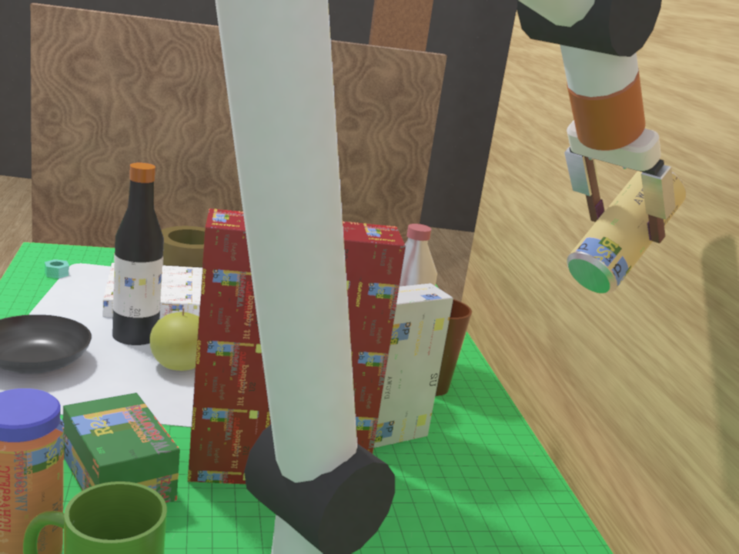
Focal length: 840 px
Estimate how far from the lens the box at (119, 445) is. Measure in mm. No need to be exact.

771 mm

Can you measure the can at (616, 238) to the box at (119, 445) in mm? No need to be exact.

495 mm

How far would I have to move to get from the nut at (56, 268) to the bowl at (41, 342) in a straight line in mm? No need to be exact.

229 mm

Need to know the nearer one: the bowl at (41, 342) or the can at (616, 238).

the can

